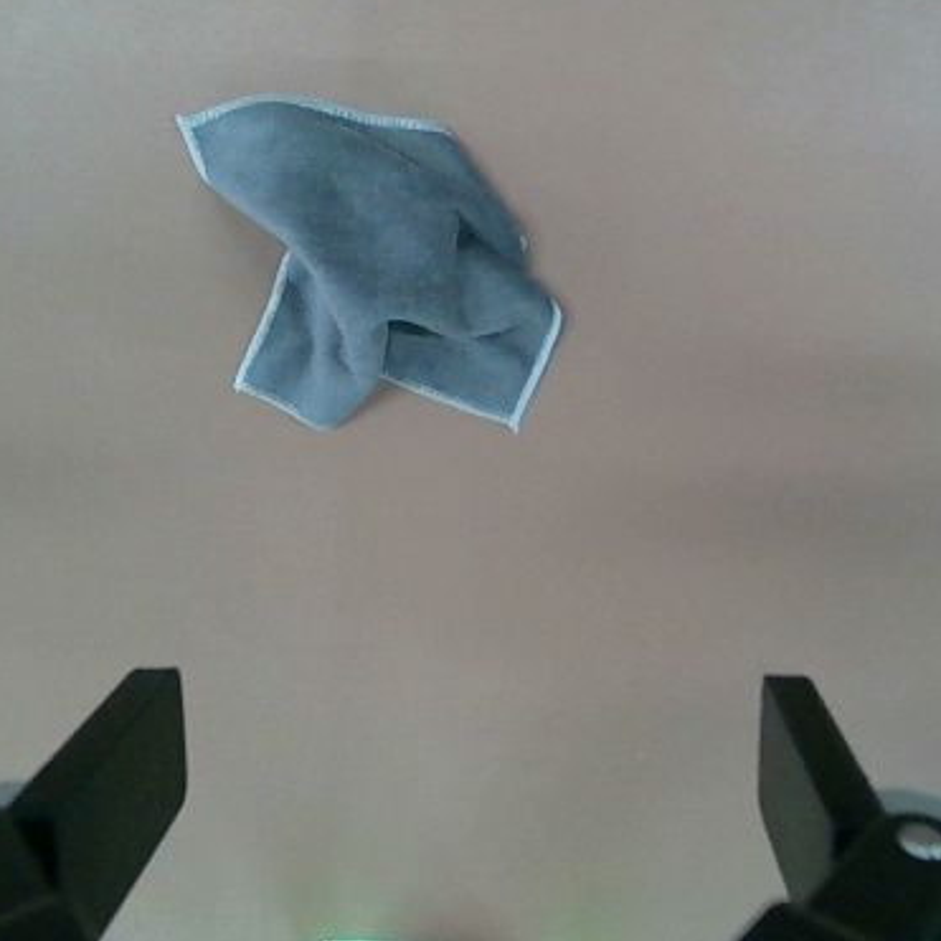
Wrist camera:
the towel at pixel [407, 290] lateral displacement from the jaws ... Left by 2.3 inches.
the towel along-axis offset from the jaw tips ... 14.3 inches.
Image up/down needed from the gripper axis for the towel ... Up.
